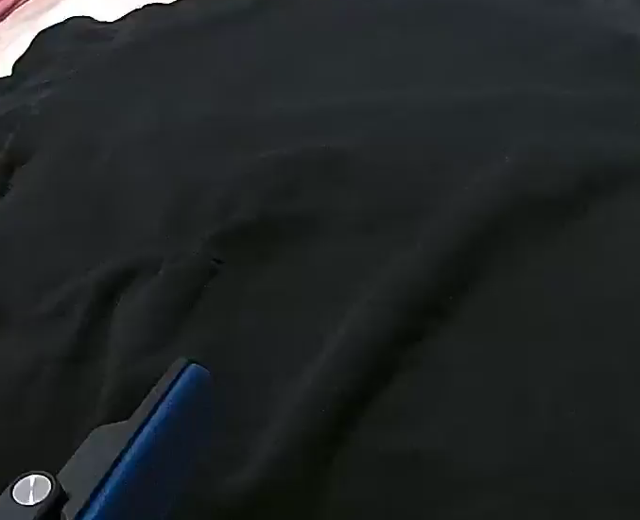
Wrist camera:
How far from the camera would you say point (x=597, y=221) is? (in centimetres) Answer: Approximately 22.1 cm.
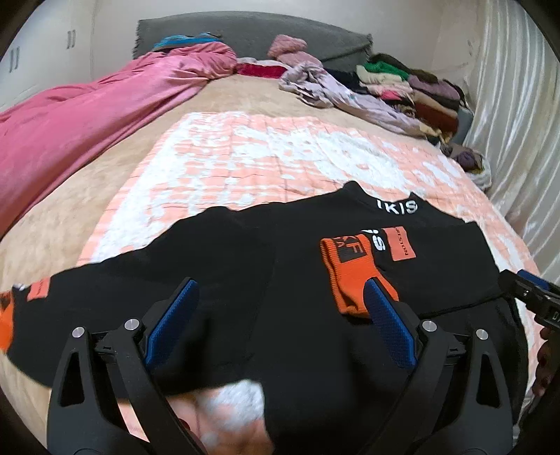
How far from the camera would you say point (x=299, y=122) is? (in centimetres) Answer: Approximately 51.7 cm.
